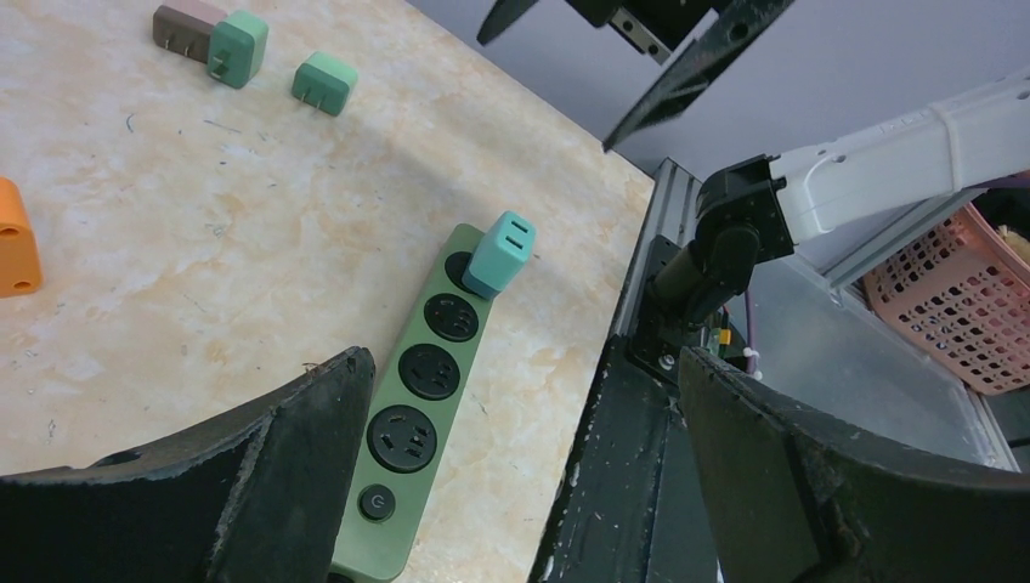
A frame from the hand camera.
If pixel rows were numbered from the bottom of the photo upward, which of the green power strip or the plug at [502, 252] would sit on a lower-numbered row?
the green power strip
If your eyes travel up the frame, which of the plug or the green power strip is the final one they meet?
the plug
